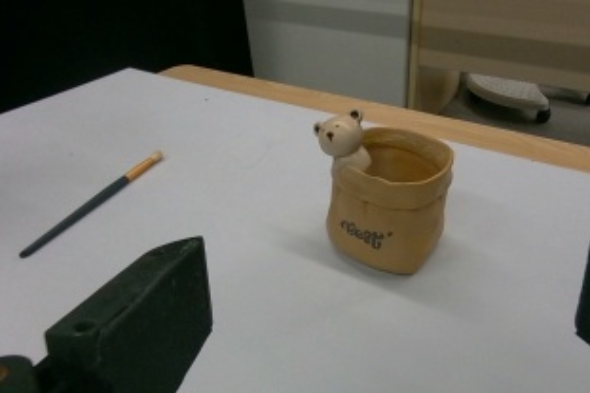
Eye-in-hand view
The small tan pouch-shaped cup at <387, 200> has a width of 7.2 cm.
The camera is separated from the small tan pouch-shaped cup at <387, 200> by 24.4 cm.
